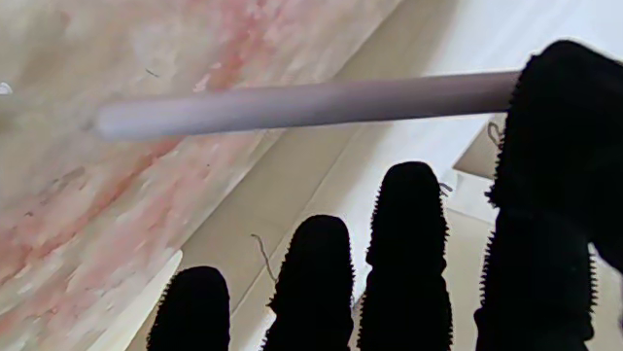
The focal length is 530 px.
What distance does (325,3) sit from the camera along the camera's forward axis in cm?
37.6

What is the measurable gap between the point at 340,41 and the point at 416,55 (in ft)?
0.249

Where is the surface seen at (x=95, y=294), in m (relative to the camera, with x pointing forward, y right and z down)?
(0.426, -0.158, 0.089)

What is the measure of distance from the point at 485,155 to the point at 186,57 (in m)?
0.260

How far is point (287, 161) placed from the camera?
472 millimetres

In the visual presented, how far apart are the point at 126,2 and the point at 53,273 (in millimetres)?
199

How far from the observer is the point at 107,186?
1.104 ft

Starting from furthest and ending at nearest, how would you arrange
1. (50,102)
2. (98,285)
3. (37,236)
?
1. (98,285)
2. (37,236)
3. (50,102)

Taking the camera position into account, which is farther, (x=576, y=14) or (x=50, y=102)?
(x=576, y=14)

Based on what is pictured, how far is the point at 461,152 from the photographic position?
440 mm

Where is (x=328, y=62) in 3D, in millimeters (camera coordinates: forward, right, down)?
(455, 17, -96)

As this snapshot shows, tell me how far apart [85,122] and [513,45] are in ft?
1.157

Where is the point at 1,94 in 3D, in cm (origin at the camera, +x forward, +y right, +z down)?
(23.2, -12.1, -3.2)

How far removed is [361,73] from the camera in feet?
1.560

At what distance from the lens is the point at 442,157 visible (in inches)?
17.29

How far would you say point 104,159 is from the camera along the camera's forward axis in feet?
1.033

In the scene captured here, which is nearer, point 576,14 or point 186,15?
point 186,15

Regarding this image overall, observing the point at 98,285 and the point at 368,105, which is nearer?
the point at 368,105

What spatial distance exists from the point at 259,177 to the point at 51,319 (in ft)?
0.604

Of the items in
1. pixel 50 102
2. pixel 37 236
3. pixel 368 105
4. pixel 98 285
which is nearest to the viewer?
pixel 368 105

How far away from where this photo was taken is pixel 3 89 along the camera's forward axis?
0.759 ft

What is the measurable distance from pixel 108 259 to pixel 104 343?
4.68 inches

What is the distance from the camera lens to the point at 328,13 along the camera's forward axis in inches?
15.41
